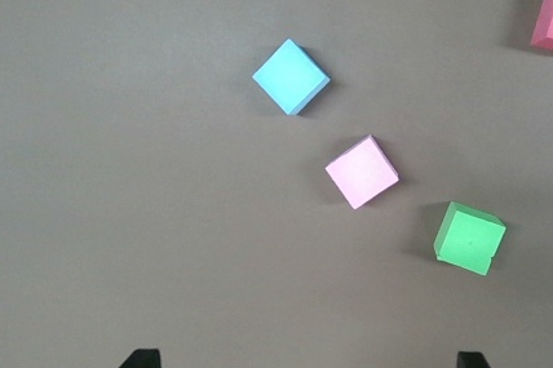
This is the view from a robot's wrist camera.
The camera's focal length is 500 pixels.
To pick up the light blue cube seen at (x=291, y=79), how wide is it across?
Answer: 6 centimetres
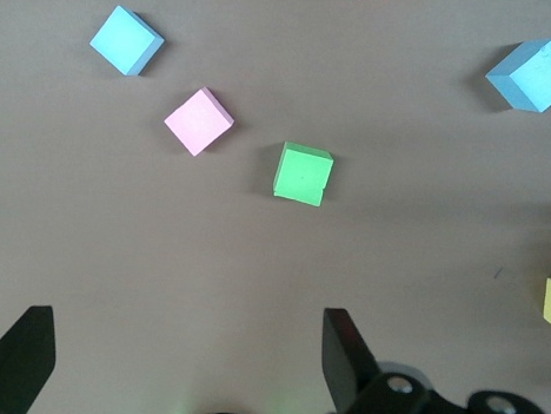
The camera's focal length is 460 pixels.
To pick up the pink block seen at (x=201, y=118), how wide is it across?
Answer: 6 centimetres
